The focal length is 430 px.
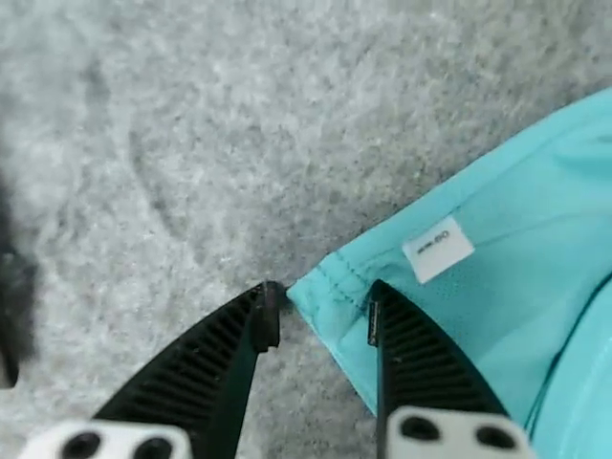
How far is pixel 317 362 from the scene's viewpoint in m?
0.136

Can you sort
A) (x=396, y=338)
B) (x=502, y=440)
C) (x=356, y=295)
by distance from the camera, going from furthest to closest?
(x=356, y=295), (x=396, y=338), (x=502, y=440)

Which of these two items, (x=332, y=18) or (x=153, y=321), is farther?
(x=153, y=321)

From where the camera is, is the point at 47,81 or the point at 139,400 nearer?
the point at 139,400

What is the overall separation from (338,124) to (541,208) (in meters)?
0.061

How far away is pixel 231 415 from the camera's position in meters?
0.095

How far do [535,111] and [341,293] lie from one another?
0.071 m

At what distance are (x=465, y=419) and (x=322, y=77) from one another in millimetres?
82

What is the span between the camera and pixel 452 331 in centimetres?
13.0

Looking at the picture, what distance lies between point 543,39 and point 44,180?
13.3 centimetres

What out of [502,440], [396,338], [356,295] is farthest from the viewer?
[356,295]

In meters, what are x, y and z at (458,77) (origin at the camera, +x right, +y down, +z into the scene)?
(0.042, -0.037, 0.111)

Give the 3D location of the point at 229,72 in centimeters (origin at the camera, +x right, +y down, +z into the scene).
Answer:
(-1.6, -3.8, 10.9)

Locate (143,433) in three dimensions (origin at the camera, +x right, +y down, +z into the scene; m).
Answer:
(-0.025, 0.035, 0.073)

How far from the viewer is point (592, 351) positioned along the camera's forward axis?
0.436 ft

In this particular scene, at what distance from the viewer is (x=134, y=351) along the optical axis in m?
0.132

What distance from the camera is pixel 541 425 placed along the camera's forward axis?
0.457 feet

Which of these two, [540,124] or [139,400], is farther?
[540,124]

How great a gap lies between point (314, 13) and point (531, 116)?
0.206ft

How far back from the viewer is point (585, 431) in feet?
0.459

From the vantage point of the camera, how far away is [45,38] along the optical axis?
10.4cm

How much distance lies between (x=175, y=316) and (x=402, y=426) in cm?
7.6

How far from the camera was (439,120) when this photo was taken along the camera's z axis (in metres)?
0.115
